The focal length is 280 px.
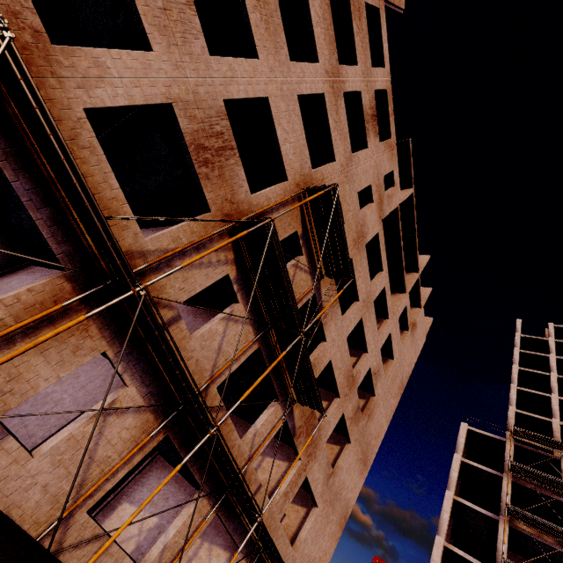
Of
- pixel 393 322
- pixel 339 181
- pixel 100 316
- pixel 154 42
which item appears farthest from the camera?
pixel 393 322

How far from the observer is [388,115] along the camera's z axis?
18.4 meters

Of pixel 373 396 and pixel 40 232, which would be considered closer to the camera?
pixel 40 232

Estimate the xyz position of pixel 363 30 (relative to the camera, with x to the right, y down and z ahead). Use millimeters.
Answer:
(4351, -13285, 14891)

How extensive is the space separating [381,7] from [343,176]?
1099 centimetres

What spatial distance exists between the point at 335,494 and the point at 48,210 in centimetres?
1910

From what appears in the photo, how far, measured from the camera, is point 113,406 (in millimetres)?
6758

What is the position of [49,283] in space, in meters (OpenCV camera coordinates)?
(-4.67, 0.04, 5.68)

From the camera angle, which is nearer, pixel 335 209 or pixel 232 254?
pixel 232 254

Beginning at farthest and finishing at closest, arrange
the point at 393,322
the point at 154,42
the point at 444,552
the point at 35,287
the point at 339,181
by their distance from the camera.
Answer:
the point at 444,552, the point at 393,322, the point at 339,181, the point at 154,42, the point at 35,287

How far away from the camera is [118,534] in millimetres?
5340

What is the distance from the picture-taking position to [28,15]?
5.17 metres

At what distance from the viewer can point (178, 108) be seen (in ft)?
24.5

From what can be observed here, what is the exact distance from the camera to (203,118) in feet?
26.4

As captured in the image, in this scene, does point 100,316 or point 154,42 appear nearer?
point 100,316

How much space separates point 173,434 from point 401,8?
2723 cm

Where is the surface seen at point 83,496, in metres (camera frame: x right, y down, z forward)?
(-4.37, 4.74, 6.20)

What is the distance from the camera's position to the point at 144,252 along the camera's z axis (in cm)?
706

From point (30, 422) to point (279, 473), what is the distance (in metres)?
10.2

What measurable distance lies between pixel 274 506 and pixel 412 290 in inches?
896

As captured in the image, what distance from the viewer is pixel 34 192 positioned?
5.41 m

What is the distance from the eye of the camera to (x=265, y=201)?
10.2m

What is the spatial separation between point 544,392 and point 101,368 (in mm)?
54681
